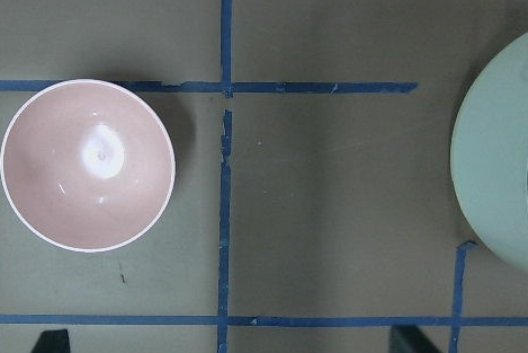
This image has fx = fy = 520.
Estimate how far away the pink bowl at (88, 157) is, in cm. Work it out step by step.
Actual size ≈ 15.3 cm
Edge pixels: (0, 166), (173, 166)
Size in the image = 173 - 0 = 173 px
Depth = focal length * actual size / size in the image = 520 * 15.3 / 173 = 46.0 cm
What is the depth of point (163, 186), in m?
0.48
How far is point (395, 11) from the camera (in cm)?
49.5
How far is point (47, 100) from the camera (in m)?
0.46
